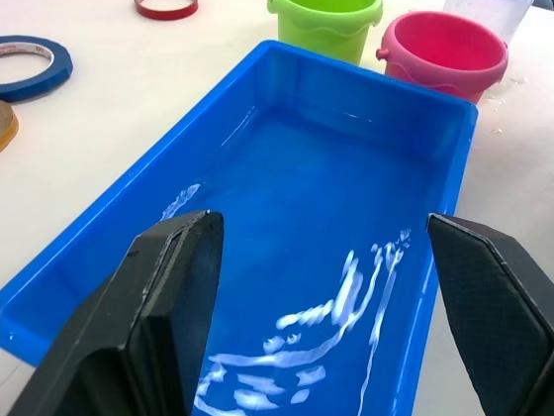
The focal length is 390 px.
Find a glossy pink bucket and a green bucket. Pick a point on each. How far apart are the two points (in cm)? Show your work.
Glossy pink bucket: pixel (445, 52), depth ≈ 40.7 cm
Green bucket: pixel (326, 13), depth ≈ 34.0 cm
Offset in the image plane ≈ 12.8 cm
Depth offset = 40.7 − 34.0 = 6.7 cm
Straight-line distance = √(offset in the image plane² + depth offset²) = √(12.8² + 6.7²) = 14.4 cm
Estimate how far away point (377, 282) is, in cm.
25.1
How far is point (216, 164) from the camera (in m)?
0.301
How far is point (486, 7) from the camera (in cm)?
42.4
